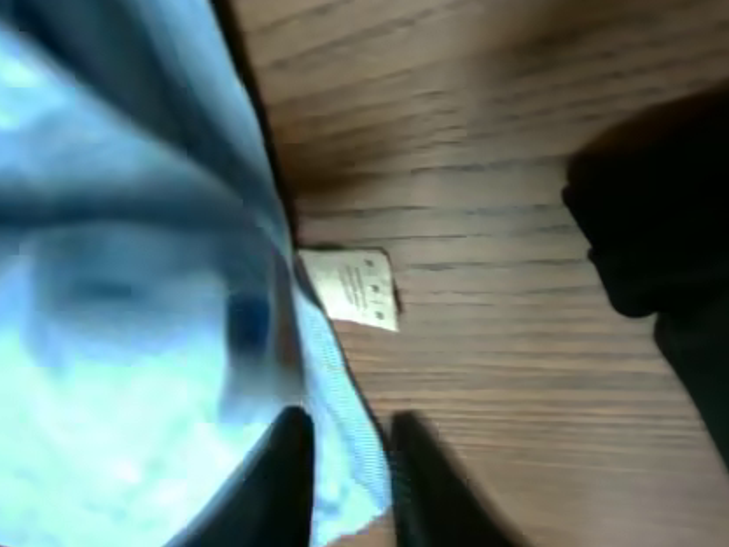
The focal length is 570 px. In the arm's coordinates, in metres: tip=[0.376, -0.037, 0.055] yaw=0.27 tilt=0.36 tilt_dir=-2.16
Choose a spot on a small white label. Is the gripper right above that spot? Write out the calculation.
Small white label: pixel (359, 290)
Spot straight below the gripper: (419, 225)
Gap right in the image ≈ -0.015 m
Gap up in the image ≈ -0.027 m
Image right, in the arm's axes = (cos(yaw), sin(yaw)) = (cos(0.27), sin(0.27)) = (0.964, 0.267)
Image up, in the arm's axes = (-sin(yaw), cos(yaw)) = (-0.267, 0.964)
Move = gap right × image right + gap up × image up = -0.015 × (0.964, 0.267) + (-0.027) × (-0.267, 0.964) = (-0.007, -0.030) m
New position = tip + move = (0.376, -0.037) + (-0.007, -0.030) = (0.369, -0.067) m
Distance to move = √((-0.007)² + (-0.030)²) = 0.031 m
Lined up (within 0.02 m)? 0.031 ≥ 0.02, so no
